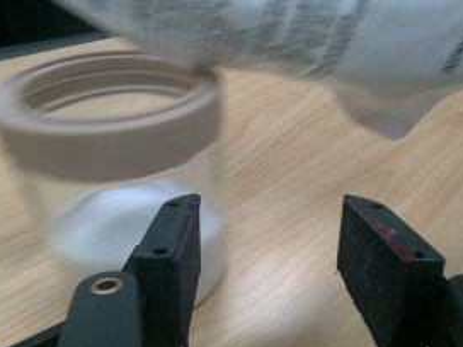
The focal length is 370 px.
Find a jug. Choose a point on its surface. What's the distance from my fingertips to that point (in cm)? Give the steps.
Where the fingertips would meet: pixel (266, 229), depth ≈ 11.4 cm
Jug: pixel (106, 164), depth ≈ 10.7 cm
Forward = object depth − fingertip depth = 10.7 − 11.4 = -0.7 cm
Right of the fingertips ≈ -4.7 cm
Down from the fingertips ≈ -1.9 cm
Total distance = √(forward² + right² + down²) = √((-0.7)² + (-4.7)² + (-1.9)²) = 5.1 cm
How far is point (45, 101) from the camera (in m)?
0.14
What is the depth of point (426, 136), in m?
0.30
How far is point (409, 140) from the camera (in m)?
0.29
